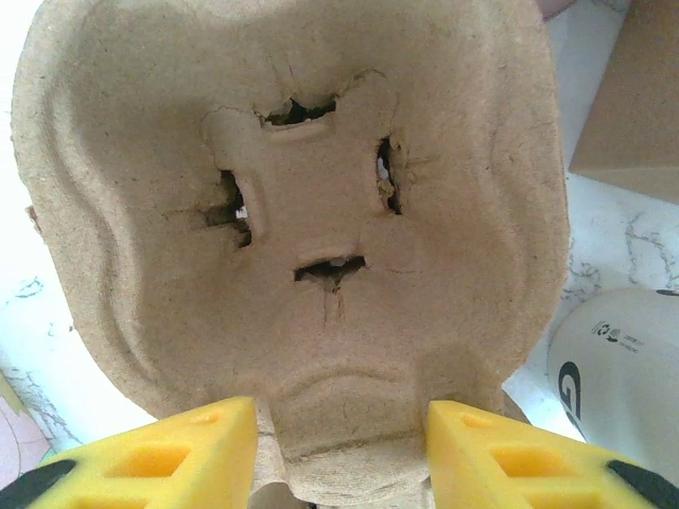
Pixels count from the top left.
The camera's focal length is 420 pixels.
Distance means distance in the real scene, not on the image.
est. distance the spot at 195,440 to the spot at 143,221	49 mm.
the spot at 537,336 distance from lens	92 mm.
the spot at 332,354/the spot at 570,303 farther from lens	The spot at 570,303.
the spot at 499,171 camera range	89 mm.
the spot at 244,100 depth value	112 mm.
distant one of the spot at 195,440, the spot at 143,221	The spot at 143,221.
